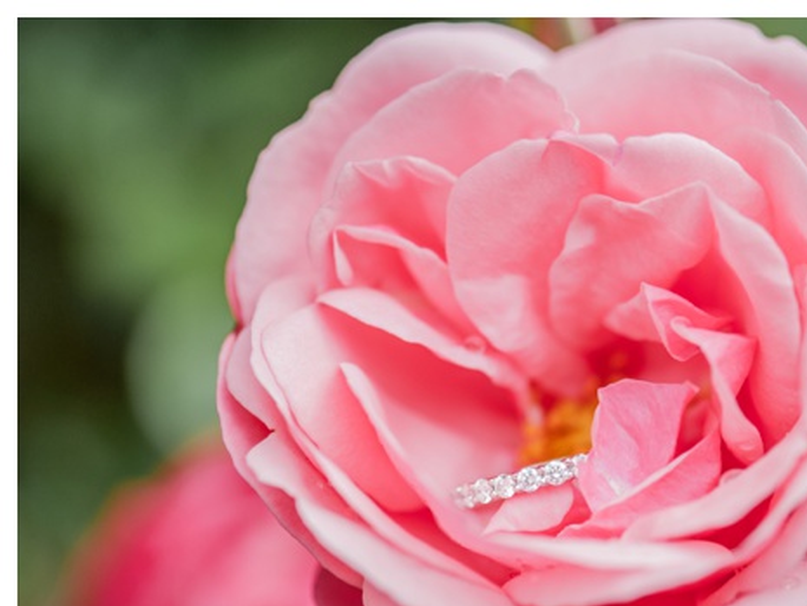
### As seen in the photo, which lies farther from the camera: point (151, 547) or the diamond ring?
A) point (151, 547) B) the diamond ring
A)

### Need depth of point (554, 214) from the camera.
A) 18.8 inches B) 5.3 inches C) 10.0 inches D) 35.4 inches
C)

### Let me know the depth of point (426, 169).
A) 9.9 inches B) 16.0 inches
A)

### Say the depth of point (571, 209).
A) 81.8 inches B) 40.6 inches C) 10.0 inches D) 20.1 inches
C)

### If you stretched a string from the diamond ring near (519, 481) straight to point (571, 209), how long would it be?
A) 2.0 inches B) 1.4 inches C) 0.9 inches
B)

